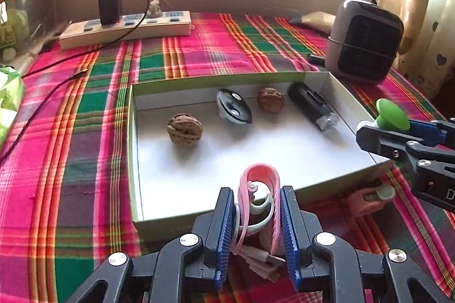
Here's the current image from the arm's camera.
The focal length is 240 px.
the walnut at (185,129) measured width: 3 centimetres
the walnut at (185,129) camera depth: 20 centimetres
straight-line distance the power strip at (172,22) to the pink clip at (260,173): 35 centimetres
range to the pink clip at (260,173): 13 centimetres
